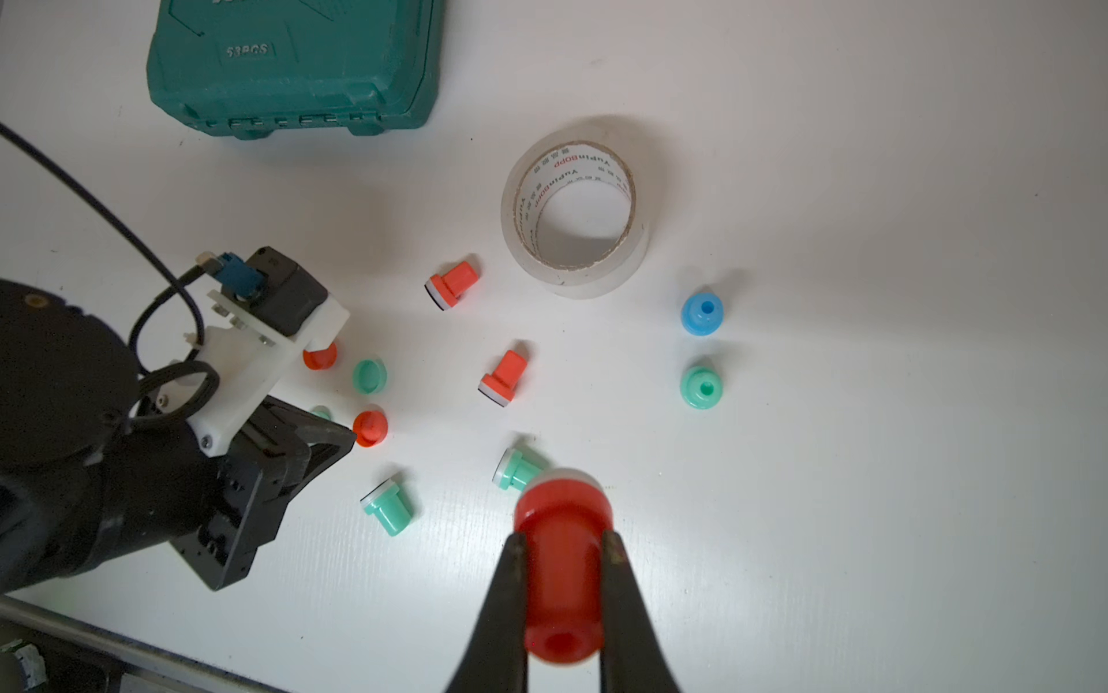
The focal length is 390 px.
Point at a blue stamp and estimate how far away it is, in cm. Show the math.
Pixel: (701, 313)
Endpoints: (701, 292), (703, 335)
Size in pixels = √((703 − 701)² + (335 − 292)²) = 43 px
Real size ≈ 2.7 cm
Distance from the camera = focal length × real size ÷ size in pixels = 390 × 2.7 ÷ 43 = 24.5 cm
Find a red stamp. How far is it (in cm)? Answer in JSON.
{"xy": [563, 576], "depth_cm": 7.8}
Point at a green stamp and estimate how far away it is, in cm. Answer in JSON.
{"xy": [701, 386], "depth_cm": 24.4}
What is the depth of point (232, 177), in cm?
36.3
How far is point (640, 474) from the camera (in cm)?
26.9
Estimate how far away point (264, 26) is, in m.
0.302
